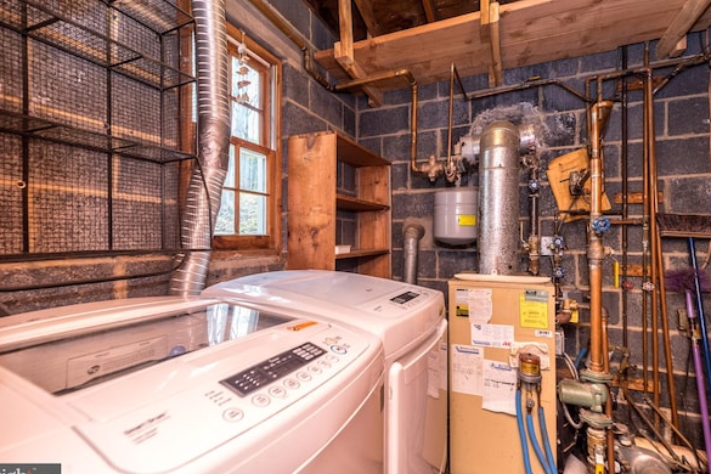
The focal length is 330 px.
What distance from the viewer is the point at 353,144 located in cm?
174

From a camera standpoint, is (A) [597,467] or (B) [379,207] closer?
(A) [597,467]

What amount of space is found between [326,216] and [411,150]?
93 cm

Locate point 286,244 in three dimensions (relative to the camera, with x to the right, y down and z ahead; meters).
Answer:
(-0.36, 0.04, 1.74)

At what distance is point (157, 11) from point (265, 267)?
3.51ft

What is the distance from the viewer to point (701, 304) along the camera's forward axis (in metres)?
1.58

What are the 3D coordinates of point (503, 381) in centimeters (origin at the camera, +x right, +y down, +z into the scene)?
(69, 67, 152)

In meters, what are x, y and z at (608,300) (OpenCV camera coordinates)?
(1.41, 0.35, 1.79)

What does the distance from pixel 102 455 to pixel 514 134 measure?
186cm

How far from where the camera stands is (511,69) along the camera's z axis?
6.67 feet

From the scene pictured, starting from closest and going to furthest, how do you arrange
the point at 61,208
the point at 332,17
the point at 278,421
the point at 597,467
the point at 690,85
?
the point at 278,421, the point at 61,208, the point at 597,467, the point at 690,85, the point at 332,17

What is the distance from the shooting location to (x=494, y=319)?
61.0 inches

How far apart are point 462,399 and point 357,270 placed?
3.38ft

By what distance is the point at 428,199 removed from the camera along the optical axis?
2.23m

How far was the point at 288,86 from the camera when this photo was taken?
176cm

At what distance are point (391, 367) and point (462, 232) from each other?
4.07ft

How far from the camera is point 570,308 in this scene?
1.67m

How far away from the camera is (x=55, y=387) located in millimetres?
479

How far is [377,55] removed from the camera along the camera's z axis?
1.90m

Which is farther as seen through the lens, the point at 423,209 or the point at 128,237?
the point at 423,209

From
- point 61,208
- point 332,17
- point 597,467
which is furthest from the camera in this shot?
point 332,17

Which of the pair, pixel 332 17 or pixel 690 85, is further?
pixel 332 17

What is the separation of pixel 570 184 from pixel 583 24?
2.59 feet
